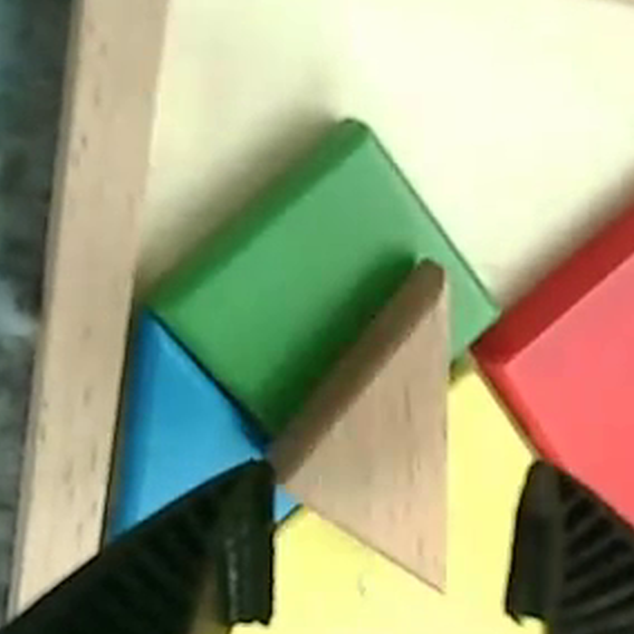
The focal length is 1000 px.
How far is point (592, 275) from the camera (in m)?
0.147
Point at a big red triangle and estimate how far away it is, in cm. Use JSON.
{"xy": [621, 360], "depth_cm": 15.2}
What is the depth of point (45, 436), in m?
0.123
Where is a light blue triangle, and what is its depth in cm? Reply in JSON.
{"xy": [184, 434], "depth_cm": 12.8}
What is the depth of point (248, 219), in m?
0.125
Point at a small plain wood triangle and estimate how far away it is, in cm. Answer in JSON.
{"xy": [358, 456], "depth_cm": 12.5}
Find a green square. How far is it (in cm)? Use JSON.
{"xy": [280, 293], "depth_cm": 12.7}
